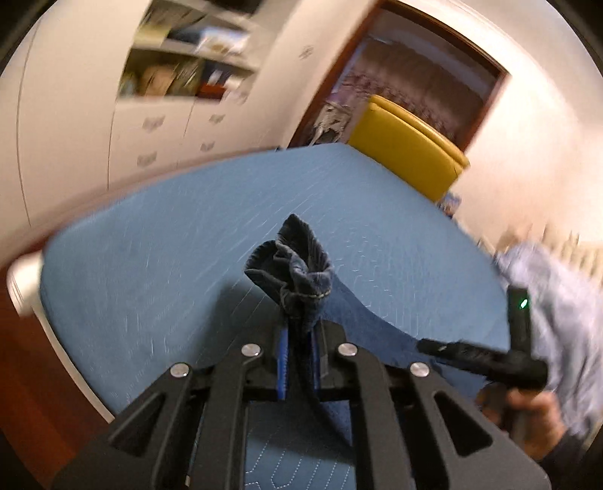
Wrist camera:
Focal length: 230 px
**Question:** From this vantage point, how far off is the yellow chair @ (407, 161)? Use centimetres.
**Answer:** 143.5

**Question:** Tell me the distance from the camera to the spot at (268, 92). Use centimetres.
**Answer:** 150.7

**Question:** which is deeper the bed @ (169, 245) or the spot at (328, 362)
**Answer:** bed @ (169, 245)

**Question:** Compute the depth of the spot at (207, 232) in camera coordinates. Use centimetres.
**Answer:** 31.8

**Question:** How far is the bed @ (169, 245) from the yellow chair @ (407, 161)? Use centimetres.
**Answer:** 159.6

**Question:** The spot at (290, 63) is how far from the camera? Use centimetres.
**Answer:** 142.3

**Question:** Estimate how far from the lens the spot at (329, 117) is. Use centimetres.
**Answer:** 241.2

